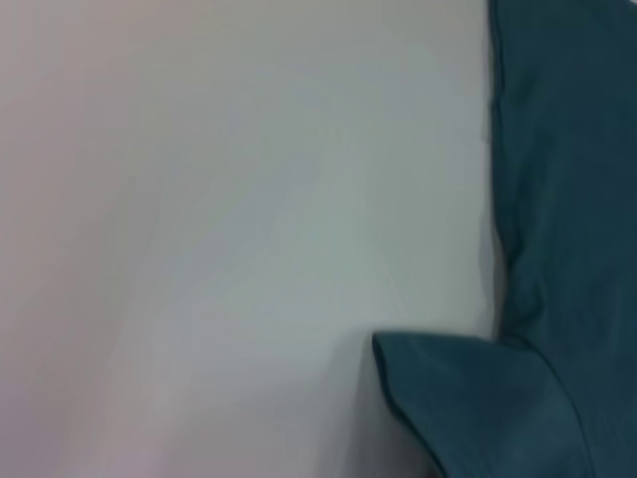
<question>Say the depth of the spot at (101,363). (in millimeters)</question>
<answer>240 millimeters.</answer>
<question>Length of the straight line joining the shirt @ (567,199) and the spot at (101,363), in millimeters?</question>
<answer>314 millimeters.</answer>
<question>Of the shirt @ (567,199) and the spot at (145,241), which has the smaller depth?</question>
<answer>The spot at (145,241).</answer>
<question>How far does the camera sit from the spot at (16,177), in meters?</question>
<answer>0.26 meters.</answer>
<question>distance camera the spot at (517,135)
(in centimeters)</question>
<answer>42 centimeters.</answer>
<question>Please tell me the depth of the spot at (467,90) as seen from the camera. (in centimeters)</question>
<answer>43 centimeters.</answer>
